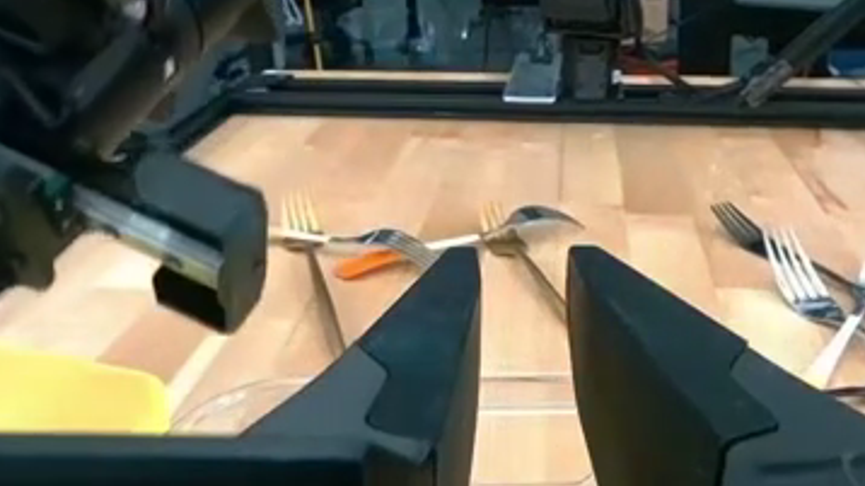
Lateral shift needed to align the end effector with the orange handle at (356, 267)? Use a full sentence. Answer: The left/right gap between the gripper fingers and the orange handle at (356, 267) measures 68 mm left.
Report the distance the silver fork at (796, 276) lies ahead of the fingertips along the gripper's heading. Use a full sentence. Answer: For the fingertips to be even with the silver fork at (796, 276), the arm must advance 311 mm.
Sideways distance, fingertips to the silver fork at (796, 276)? Use a full sentence. Answer: The TCP must translate sideways to align with the silver fork at (796, 276), by 196 mm right.
In the approach direction, what's the distance between the fingertips and the orange handle at (356, 267)? Use a full sentence. Answer: Moving straight along its axis, the tool tip reaches the level of the orange handle at (356, 267) after 337 mm.
